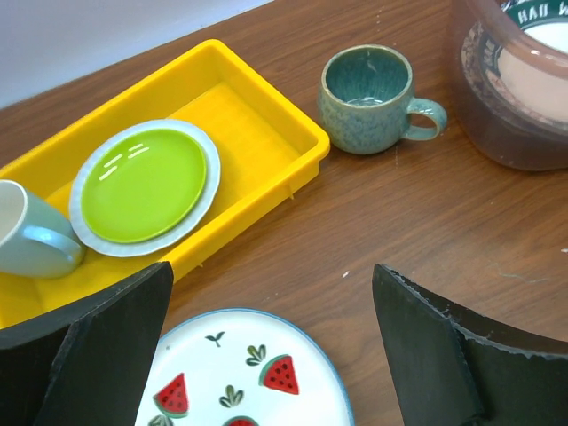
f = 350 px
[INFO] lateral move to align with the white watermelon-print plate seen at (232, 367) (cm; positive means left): 4
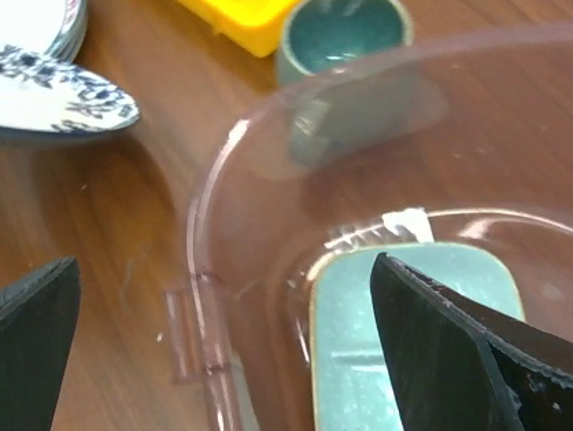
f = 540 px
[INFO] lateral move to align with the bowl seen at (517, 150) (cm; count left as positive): -19
